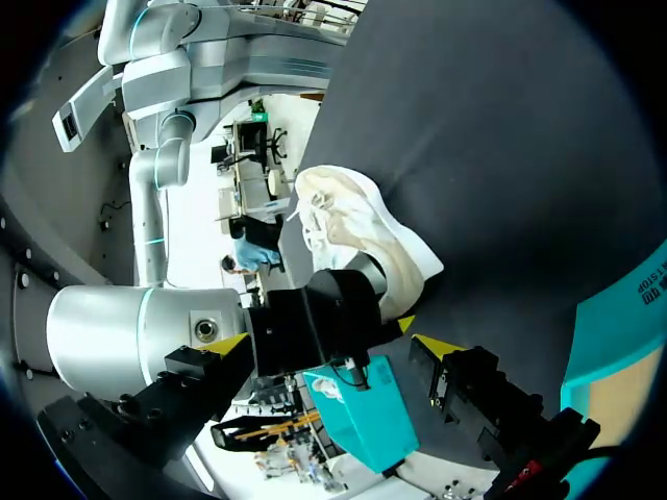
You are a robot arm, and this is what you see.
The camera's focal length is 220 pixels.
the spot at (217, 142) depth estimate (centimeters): 398.8
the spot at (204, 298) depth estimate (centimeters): 13.6
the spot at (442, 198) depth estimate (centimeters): 28.1
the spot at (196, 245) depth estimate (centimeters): 318.3
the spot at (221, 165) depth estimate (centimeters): 379.5
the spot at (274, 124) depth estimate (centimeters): 359.7
